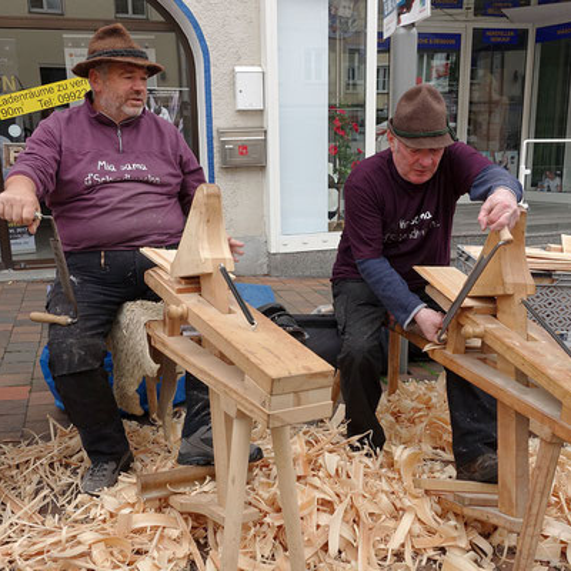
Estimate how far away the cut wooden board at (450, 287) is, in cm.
237.3
